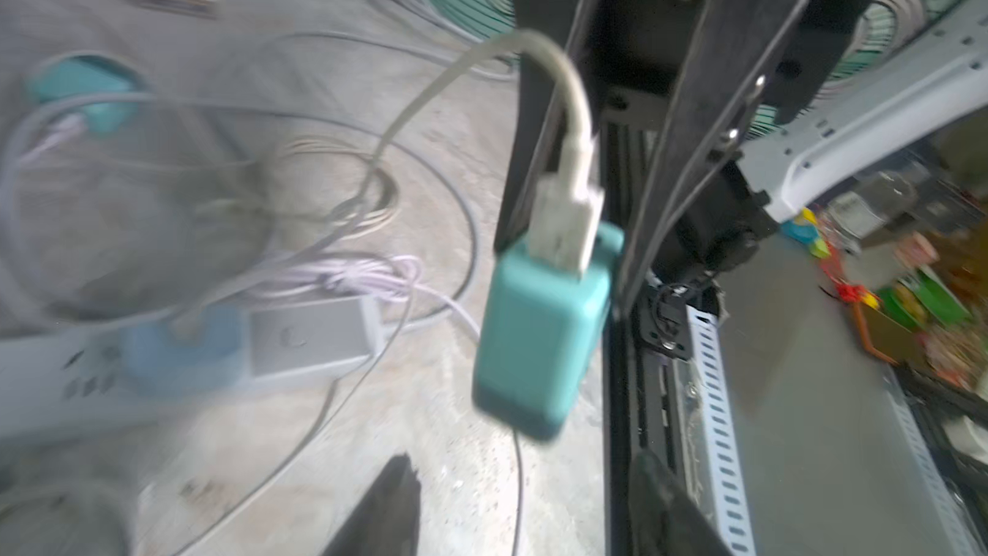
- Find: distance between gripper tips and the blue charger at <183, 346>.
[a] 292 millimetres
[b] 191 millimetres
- [b] 191 millimetres
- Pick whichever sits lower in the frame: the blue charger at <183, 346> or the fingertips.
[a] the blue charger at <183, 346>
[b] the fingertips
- [b] the fingertips
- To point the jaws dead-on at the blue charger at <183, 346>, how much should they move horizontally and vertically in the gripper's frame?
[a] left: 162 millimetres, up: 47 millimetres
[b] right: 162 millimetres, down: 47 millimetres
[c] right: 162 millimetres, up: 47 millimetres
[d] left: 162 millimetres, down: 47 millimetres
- [d] left: 162 millimetres, down: 47 millimetres
